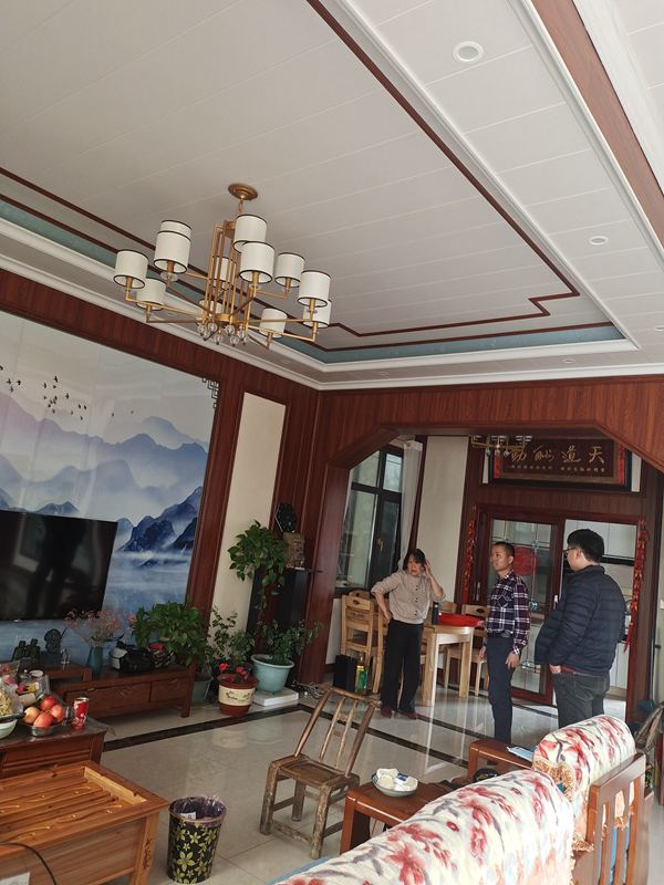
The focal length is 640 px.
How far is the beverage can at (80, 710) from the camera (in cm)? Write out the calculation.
Edge pixels: (81, 696), (77, 728)
Real size ≈ 15.4 cm
Apparent size = √((81 − 77)² + (728 − 696)²) = 32 px
Depth = focal length × real size / apparent size = 640 × 15.4 / 32 = 308.0 cm
